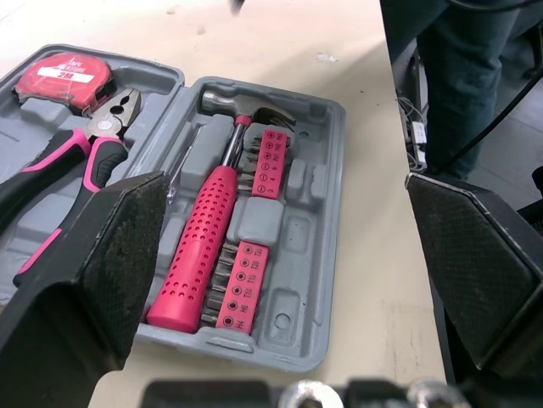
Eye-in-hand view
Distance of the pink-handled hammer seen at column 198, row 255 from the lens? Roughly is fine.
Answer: Approximately 17 cm.
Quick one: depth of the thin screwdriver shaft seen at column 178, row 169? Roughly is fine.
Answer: Its depth is about 22 cm.
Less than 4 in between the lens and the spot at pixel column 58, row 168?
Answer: no
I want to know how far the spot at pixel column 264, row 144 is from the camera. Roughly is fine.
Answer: Depth: 23 cm.
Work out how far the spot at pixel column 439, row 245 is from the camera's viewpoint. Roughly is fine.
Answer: 8 cm or so.
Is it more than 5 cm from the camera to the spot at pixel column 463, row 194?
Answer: yes
